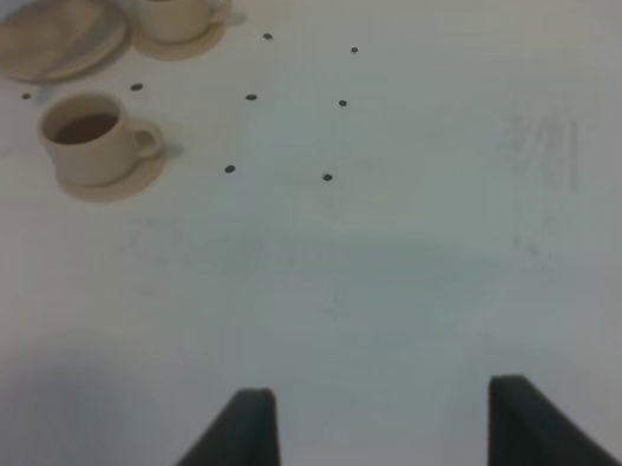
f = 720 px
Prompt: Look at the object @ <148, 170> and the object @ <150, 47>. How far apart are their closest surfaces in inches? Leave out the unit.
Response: 3.9

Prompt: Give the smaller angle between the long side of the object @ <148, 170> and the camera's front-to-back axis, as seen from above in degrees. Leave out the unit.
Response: 73

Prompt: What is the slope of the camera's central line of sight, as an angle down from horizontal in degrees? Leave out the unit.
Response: 52

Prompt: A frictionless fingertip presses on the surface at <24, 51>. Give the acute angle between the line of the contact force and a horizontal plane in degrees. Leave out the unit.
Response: 87

